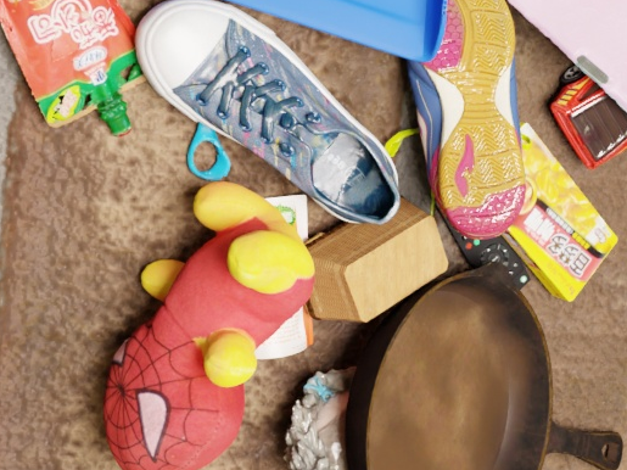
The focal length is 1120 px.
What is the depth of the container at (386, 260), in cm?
87.2
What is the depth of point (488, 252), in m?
0.947
